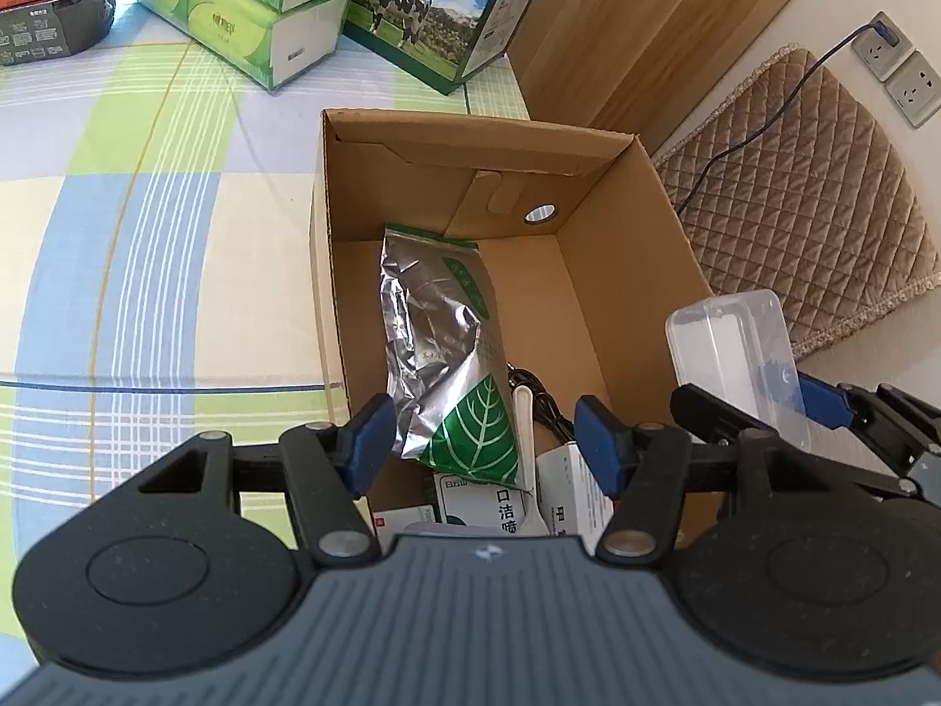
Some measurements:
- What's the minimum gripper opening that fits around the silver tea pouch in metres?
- 0.070 meters
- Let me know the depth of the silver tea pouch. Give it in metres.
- 0.280 meters or so.
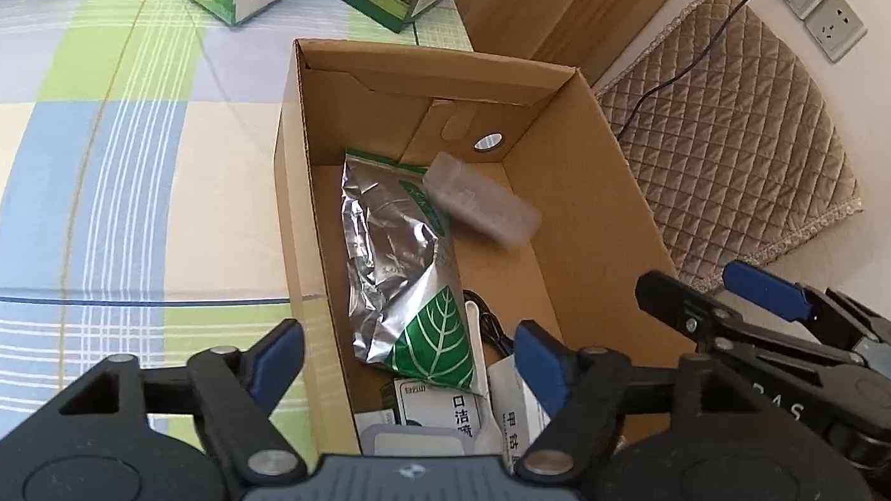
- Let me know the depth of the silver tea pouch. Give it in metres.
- 0.267 meters or so.
